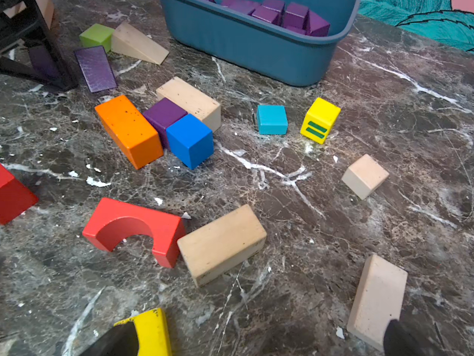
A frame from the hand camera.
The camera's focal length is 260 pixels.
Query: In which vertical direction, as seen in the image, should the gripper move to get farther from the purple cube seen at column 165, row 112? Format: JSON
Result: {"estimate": "down"}
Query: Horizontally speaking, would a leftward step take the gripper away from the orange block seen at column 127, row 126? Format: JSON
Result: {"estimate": false}
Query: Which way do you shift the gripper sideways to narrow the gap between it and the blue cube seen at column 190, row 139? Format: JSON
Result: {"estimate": "left"}
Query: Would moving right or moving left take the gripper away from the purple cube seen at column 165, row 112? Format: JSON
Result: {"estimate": "right"}
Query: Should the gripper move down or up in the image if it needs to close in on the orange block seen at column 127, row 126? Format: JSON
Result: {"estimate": "up"}
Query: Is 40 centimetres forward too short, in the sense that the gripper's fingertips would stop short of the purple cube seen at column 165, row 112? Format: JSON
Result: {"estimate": false}
